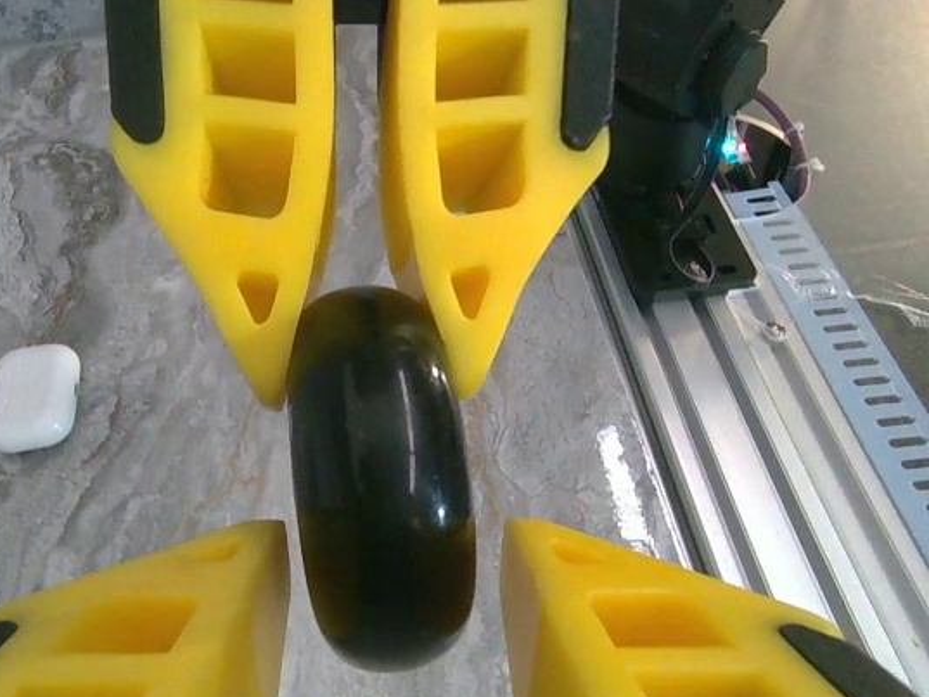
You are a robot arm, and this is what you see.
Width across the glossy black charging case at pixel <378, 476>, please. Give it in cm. 1.9
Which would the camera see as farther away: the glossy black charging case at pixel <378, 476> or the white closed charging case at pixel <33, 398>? white closed charging case
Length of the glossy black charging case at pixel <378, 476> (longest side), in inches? 1.7
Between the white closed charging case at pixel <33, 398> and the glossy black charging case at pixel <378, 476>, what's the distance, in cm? 33.4
